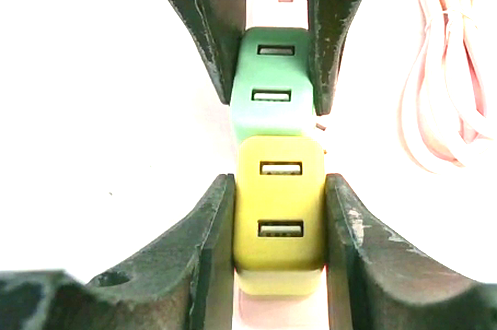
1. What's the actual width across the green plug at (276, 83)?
0.024 m.
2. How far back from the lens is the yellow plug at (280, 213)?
0.129 m.
